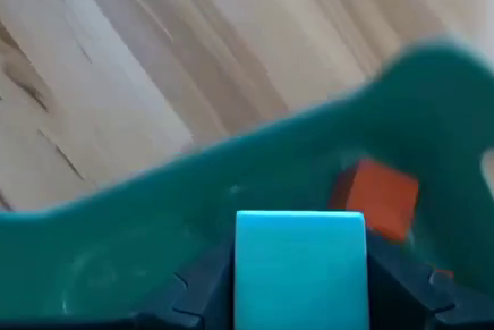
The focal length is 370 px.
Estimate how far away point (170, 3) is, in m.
0.202
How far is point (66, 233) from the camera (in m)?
0.163
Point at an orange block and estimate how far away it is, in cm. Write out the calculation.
Pixel: (376, 192)
Edges: (338, 181), (413, 213)
Apparent size = √((413 - 338)² + (213 - 181)²) = 82 px
Actual size ≈ 3.7 cm
Depth = focal length × actual size / apparent size = 370 × 3.7 / 82 = 16.7 cm
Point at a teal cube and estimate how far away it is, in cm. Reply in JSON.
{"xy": [301, 275], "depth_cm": 8.6}
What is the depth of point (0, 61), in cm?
18.4
